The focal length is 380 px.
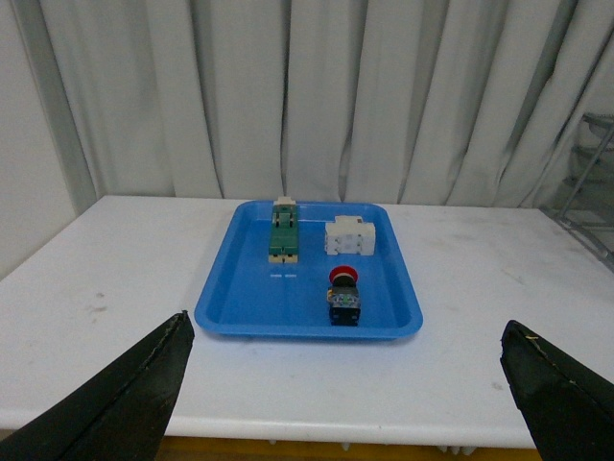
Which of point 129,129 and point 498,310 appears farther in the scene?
point 129,129

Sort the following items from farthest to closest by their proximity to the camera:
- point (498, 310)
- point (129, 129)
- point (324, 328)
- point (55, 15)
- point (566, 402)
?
point (129, 129) > point (55, 15) > point (498, 310) > point (324, 328) > point (566, 402)

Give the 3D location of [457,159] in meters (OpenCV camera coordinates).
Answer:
(0.274, -0.139, 0.694)

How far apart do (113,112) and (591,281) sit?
80.3 cm

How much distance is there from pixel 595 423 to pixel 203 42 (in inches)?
25.50

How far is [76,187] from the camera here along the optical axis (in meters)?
0.695

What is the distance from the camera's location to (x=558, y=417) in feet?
0.261

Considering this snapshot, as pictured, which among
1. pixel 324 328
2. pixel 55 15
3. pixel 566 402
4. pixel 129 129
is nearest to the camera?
pixel 566 402

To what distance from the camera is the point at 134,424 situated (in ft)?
0.244

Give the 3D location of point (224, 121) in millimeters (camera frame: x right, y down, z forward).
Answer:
(-140, -195, 650)

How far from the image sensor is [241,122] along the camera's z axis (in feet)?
2.138

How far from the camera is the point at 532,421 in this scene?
0.286 feet

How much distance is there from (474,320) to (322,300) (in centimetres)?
19.2

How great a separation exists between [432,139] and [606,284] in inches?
13.40

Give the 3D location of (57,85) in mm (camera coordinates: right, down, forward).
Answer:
(-414, -249, 629)

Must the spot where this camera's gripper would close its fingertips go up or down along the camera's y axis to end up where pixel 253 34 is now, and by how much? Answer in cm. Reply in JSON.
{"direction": "up", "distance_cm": 32.5}

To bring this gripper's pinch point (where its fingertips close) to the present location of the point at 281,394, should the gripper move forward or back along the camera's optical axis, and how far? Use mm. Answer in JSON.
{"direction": "forward", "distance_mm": 280}

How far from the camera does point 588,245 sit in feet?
2.064

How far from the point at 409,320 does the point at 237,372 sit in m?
0.201

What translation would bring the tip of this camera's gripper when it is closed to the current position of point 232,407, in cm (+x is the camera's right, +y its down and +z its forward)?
(-8.0, 14.4, 26.6)

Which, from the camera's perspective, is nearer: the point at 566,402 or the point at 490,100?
the point at 566,402

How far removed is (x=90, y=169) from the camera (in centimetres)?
71.6

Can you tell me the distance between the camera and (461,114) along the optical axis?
2.108ft

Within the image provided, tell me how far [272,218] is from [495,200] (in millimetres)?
438

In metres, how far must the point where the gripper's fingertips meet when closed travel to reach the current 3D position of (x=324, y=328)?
0.331

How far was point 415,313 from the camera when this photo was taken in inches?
17.54
